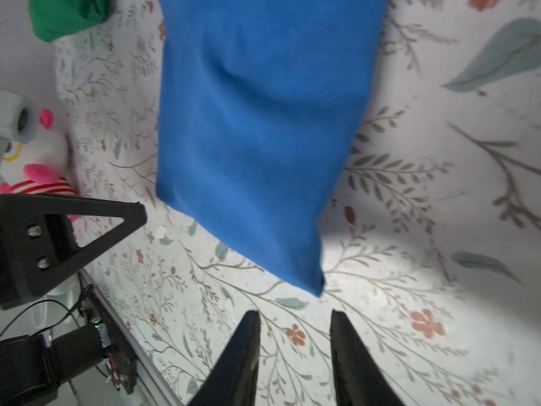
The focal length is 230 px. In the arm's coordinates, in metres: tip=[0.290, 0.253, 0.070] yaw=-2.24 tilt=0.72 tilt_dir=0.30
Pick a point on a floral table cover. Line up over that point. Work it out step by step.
Floral table cover: at (477, 221)
Spot straight below the gripper: (346, 276)
Gap right in the image ~ 0.060 m
Gap up in the image ~ 0.039 m
Image right, in the arm's axes = (cos(yaw), sin(yaw)) = (cos(-2.24), sin(-2.24)) = (-0.620, -0.784)
Image up, in the arm's axes = (-sin(yaw), cos(yaw)) = (0.784, -0.620)
Move = gap right * image right + gap up * image up = 0.060 * (-0.620, -0.784) + 0.039 * (0.784, -0.620) = (-0.007, -0.071) m
Goal = tip + move = (0.290, 0.253) + (-0.007, -0.071) = (0.283, 0.182) m
Distance to move = sqrt((-0.007)**2 + (-0.071)**2) = 0.071 m
Already lined up (within 0.02 m)? 0.071 >= 0.02, so no
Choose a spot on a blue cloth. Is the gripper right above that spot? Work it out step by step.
Blue cloth: at (271, 54)
Spot straight below the gripper: (346, 276)
Gap right in the image ~ -0.029 m
Gap up in the image ~ 0.114 m
Image right, in the arm's axes = (cos(yaw), sin(yaw)) = (cos(-2.24), sin(-2.24)) = (-0.620, -0.784)
Image up, in the arm's axes = (-sin(yaw), cos(yaw)) = (0.784, -0.620)
Move = gap right * image right + gap up * image up = -0.029 * (-0.620, -0.784) + 0.114 * (0.784, -0.620) = (0.107, -0.048) m
Goal = tip + move = (0.290, 0.253) + (0.107, -0.048) = (0.397, 0.205) m
Distance to move = sqrt(0.107**2 + (-0.048)**2) = 0.117 m
Lined up (within 0.02 m)? 0.117 >= 0.02, so no
